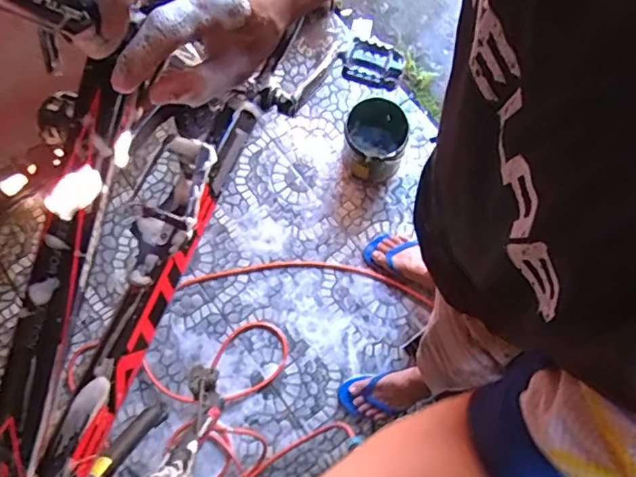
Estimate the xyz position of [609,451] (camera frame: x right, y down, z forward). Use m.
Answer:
(0.133, 0.098, 0.248)

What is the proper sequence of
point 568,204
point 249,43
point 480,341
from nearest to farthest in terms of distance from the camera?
point 568,204
point 249,43
point 480,341

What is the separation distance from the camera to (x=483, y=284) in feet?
1.374

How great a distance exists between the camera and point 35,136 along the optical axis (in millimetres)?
1435

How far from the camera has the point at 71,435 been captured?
0.520 m

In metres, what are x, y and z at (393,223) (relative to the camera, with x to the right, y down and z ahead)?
(0.213, -0.041, 1.517)

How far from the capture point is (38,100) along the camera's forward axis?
1347 millimetres

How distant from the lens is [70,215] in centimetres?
38.7

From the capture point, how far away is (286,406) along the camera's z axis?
1404 millimetres

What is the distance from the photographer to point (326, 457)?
137.5 cm

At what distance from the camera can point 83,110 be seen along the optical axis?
379 mm

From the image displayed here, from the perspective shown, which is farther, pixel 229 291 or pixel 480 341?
pixel 229 291

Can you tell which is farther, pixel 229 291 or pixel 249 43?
pixel 229 291

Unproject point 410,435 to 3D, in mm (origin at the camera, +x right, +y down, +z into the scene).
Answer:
(67, 144, 395)

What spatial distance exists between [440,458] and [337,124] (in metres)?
1.326

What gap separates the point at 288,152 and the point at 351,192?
0.221 metres

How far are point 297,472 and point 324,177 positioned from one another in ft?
2.607

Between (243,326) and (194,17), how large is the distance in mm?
1202

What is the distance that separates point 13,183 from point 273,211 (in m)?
0.713

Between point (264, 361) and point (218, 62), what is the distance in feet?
3.773

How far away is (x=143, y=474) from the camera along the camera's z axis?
134.4 cm

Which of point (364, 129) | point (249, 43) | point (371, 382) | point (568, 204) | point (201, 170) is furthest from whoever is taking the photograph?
point (364, 129)

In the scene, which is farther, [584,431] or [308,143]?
[308,143]
